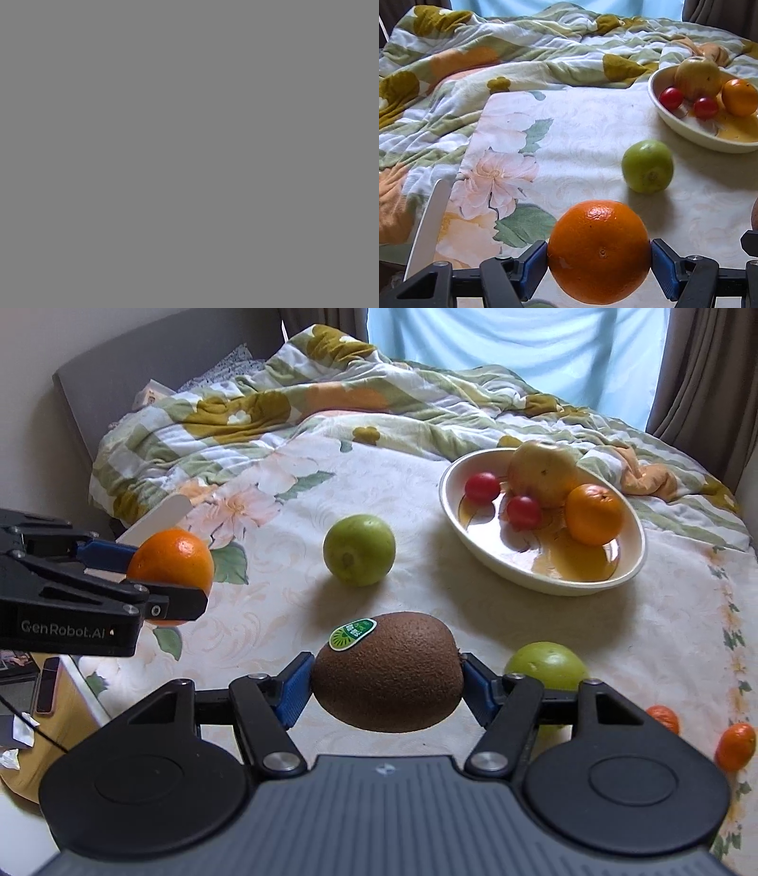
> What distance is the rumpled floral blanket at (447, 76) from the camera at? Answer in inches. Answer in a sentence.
The camera sees the rumpled floral blanket at (447, 76) at a depth of 32.2 inches.
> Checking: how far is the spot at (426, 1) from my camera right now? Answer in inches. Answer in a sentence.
From where the picture was taken, the spot at (426, 1) is about 46.5 inches away.
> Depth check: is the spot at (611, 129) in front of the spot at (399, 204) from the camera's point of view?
Yes
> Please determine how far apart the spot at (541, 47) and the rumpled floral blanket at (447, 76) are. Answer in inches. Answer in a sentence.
The Euclidean distance from the spot at (541, 47) to the rumpled floral blanket at (447, 76) measures 12.6 inches.
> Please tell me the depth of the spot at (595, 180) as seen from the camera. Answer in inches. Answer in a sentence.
From the look of it, the spot at (595, 180) is 11.4 inches from the camera.
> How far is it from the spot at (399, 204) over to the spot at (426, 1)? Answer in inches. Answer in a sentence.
Taking depth into account, the spot at (399, 204) and the spot at (426, 1) are 46.2 inches apart.
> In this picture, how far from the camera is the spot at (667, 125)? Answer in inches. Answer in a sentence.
The photo places the spot at (667, 125) at a depth of 13.7 inches.
